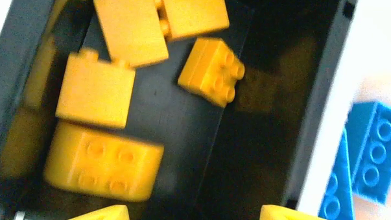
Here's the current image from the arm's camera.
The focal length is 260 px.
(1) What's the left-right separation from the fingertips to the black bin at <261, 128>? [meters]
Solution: right 0.035 m
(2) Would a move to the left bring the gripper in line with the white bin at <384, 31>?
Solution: no
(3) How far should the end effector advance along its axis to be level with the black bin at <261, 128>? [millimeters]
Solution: 49 mm
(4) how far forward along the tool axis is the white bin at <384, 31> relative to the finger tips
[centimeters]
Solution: 13.6 cm
